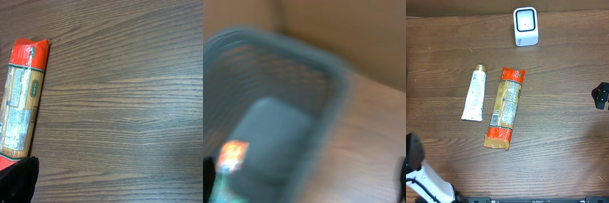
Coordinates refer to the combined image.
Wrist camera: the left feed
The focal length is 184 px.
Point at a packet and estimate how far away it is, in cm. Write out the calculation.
Pixel: (20, 107)
Edges: (1, 104), (38, 111)
Size in the image = √((38 − 1)² + (111 − 104)²) = 38 px
Actual size ≈ 7.5 cm
Distance from the camera = focal length × actual size / size in the image = 184 × 7.5 / 38 = 36.3 cm
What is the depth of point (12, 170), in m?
0.076
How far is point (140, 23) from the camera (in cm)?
33.1
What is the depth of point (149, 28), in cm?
32.5
